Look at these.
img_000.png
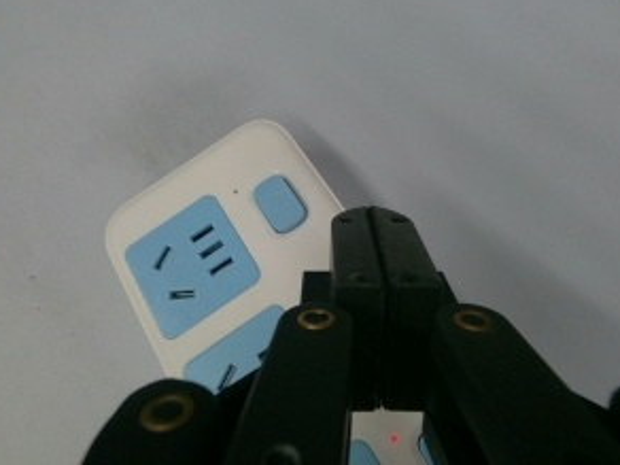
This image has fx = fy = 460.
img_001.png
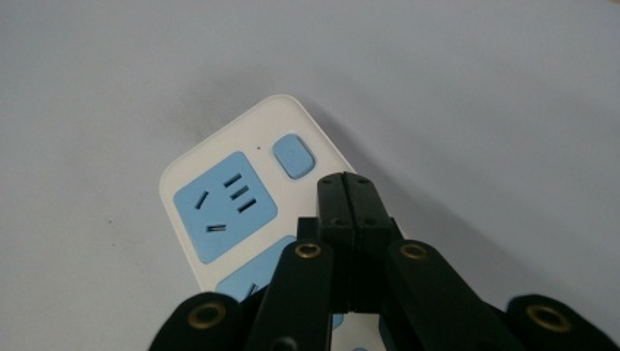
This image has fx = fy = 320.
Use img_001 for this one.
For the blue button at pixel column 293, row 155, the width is 1.2 cm.
